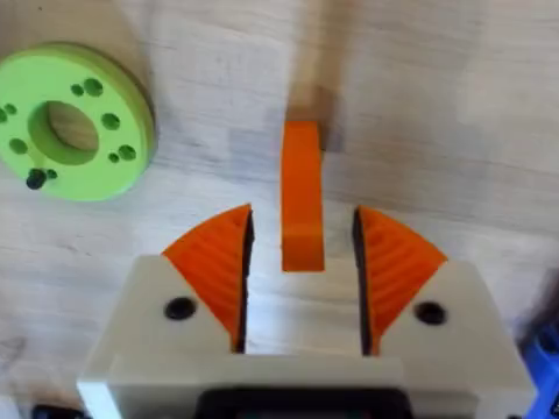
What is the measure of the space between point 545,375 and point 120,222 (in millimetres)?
325

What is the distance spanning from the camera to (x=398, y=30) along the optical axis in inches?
8.79

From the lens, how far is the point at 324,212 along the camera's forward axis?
0.933 ft

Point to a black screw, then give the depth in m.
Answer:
(36,180), 0.244 m

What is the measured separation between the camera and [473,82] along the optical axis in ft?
0.774

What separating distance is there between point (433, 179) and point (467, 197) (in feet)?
0.090

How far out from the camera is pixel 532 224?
28.4 centimetres

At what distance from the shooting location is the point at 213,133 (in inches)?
10.13

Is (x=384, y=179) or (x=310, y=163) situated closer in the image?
(x=310, y=163)

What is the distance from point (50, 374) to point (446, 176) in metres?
0.366

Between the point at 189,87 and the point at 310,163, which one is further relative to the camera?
the point at 189,87

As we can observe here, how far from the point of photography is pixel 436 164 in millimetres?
264

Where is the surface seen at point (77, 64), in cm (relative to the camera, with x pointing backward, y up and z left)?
(-21.9, 7.4, 10.2)

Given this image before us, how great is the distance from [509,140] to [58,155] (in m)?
0.269

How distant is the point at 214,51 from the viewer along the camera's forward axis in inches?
9.15

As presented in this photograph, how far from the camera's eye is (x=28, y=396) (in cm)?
39.8

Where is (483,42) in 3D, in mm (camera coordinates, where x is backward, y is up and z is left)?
(-225, 90, -110)

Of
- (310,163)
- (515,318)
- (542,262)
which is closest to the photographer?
(310,163)
